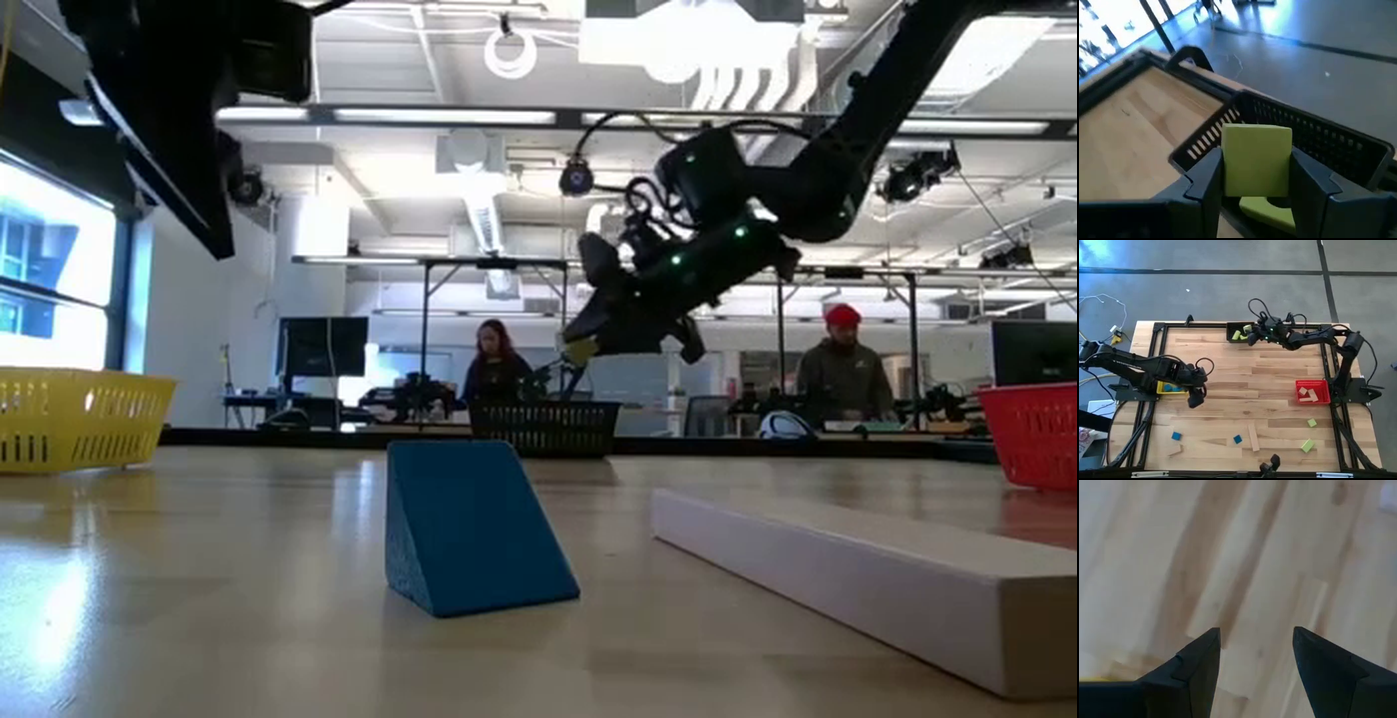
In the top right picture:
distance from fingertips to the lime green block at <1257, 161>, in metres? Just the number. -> 0.016
